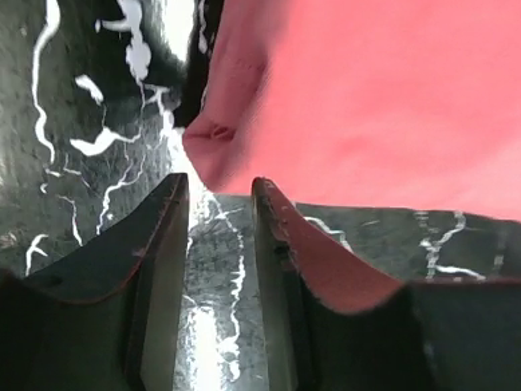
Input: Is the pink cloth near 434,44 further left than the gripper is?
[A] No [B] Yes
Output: [A] No
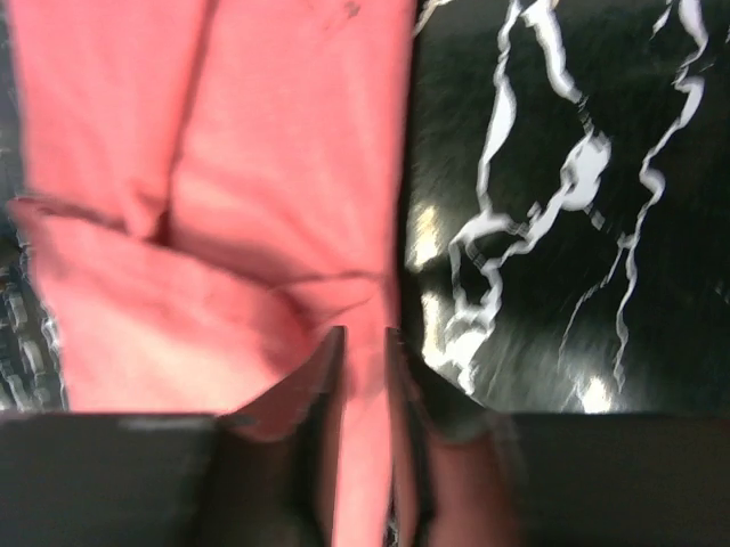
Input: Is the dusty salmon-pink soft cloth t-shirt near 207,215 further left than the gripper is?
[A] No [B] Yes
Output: [B] Yes
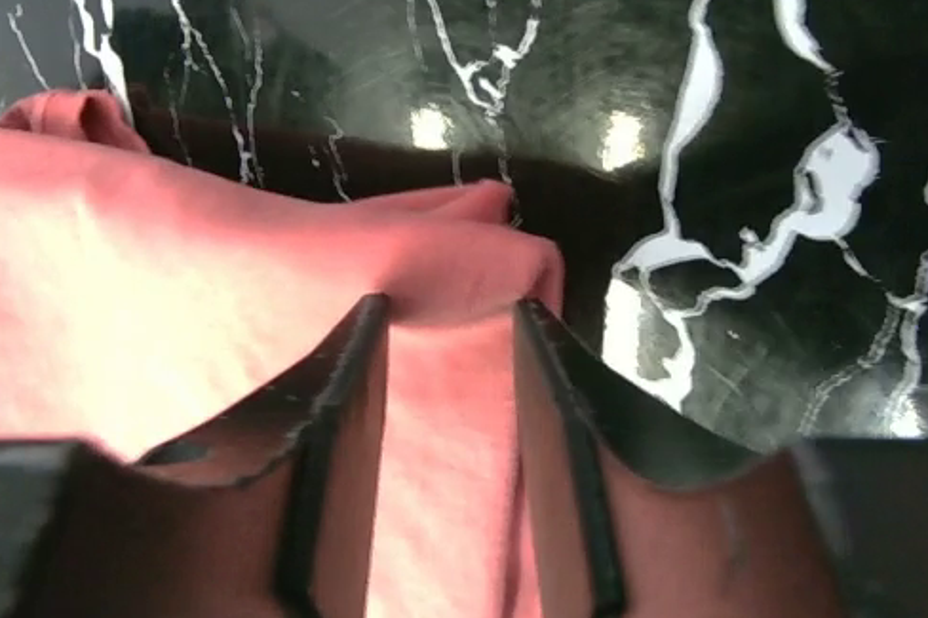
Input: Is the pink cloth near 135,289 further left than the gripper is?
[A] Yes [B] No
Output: [A] Yes
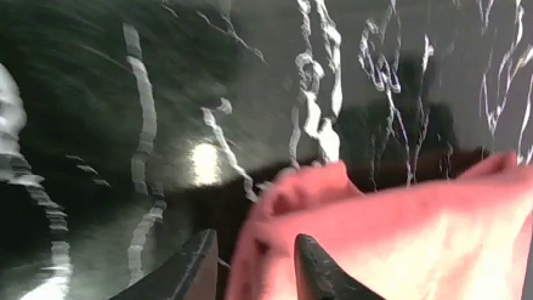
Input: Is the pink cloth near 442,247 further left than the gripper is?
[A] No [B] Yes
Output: [A] No
